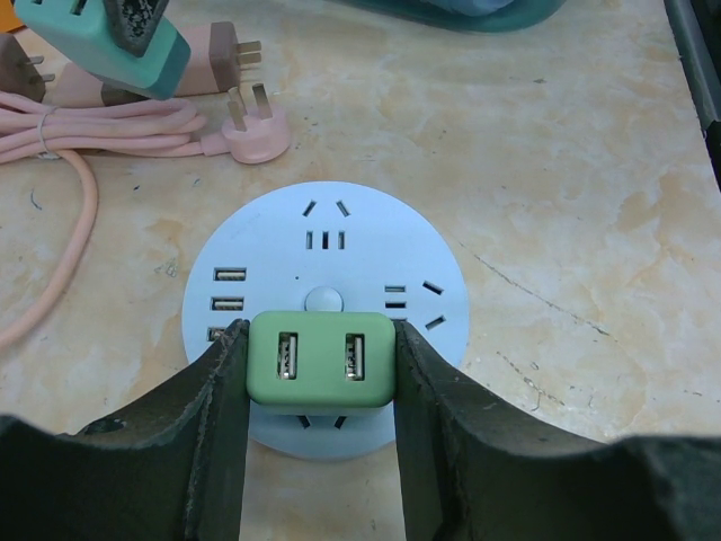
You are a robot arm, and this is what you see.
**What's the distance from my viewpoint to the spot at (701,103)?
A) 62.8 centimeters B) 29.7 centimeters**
B

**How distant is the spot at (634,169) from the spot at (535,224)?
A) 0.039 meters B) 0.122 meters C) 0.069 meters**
C

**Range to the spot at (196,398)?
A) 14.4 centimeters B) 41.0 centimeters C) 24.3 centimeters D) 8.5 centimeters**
D

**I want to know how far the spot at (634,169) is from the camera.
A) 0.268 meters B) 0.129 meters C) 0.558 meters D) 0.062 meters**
A

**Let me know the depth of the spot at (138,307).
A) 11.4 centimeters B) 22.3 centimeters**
B

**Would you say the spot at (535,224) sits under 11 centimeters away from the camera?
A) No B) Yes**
A

